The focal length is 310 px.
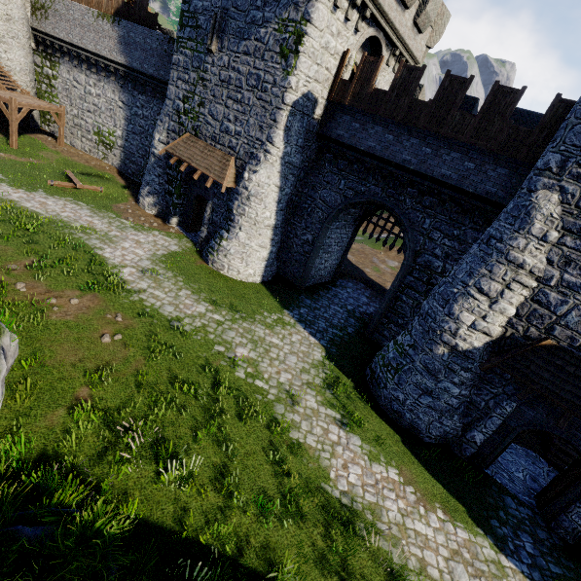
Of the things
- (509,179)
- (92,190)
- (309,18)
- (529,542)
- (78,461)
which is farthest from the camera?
(92,190)

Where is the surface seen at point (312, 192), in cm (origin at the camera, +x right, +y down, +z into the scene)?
(128, -561, 1757)

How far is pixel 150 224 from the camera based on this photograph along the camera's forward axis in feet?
64.4

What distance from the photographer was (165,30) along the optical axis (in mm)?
24257

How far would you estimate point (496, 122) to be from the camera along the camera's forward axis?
451 inches

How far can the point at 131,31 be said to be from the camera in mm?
20759

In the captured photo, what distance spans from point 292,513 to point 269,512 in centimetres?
61

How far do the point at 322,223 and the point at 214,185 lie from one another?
6.52 meters

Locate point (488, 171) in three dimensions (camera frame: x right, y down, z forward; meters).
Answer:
(7.80, -4.70, 12.06)

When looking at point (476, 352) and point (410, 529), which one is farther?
point (476, 352)

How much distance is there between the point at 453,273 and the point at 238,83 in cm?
1367

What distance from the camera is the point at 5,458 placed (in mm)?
6787

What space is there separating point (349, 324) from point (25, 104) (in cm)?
2616

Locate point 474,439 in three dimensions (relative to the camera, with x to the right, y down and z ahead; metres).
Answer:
(6.59, 5.32, 11.21)

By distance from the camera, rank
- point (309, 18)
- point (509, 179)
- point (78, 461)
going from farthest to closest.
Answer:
point (309, 18)
point (509, 179)
point (78, 461)

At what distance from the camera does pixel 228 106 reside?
1609 cm

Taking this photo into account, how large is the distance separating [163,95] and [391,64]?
15288mm

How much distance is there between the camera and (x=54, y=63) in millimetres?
24876

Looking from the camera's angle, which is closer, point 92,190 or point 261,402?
point 261,402

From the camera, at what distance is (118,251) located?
15531mm

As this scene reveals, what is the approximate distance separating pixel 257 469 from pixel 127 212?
17.8m

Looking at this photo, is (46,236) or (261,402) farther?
(46,236)

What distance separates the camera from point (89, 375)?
9.18 metres
